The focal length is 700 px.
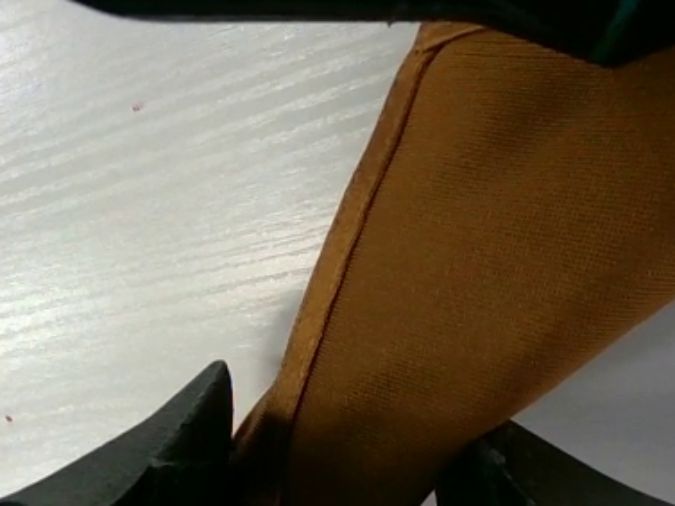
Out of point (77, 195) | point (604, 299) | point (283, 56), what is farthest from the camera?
point (77, 195)

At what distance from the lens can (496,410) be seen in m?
0.111

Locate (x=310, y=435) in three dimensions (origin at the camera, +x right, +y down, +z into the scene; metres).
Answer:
(-0.005, 0.031, 0.117)

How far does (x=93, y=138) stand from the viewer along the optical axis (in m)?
0.161

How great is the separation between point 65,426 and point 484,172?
0.445ft

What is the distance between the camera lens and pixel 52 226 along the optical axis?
0.558 ft

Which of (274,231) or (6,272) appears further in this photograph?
(6,272)

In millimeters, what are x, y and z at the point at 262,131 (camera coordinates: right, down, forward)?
(-16, -26, 149)

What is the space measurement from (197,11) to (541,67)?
2.40 inches

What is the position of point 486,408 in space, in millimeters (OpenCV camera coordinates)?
(24, 25, 111)

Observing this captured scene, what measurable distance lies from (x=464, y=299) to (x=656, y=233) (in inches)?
1.16

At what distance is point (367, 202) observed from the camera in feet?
0.379

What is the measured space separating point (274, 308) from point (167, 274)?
2.7cm

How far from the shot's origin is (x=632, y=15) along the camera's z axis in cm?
8.4

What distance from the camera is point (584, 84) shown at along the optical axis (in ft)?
0.346

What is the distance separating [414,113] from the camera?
4.45 inches

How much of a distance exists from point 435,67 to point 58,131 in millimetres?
95

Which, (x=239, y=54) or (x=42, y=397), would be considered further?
(x=42, y=397)

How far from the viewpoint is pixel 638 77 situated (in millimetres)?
104

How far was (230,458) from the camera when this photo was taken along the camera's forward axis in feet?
0.399

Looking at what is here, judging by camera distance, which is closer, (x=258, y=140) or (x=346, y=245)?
(x=346, y=245)

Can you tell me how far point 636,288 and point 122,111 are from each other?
113 millimetres

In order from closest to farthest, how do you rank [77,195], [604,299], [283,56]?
[604,299], [283,56], [77,195]
